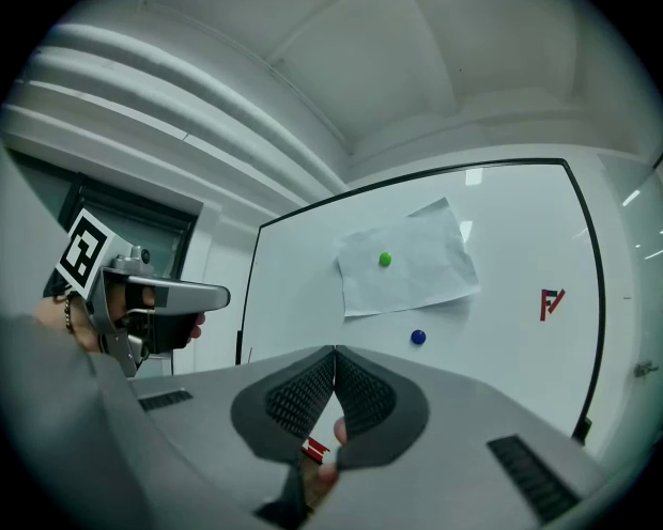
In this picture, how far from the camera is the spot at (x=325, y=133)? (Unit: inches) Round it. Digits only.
59

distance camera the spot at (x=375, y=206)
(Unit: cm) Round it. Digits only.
42

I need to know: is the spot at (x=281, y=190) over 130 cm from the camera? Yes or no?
No.

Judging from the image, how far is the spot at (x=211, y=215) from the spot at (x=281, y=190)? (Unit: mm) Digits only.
472

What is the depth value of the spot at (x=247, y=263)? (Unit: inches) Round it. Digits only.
37

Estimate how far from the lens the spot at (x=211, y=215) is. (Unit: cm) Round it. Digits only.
76

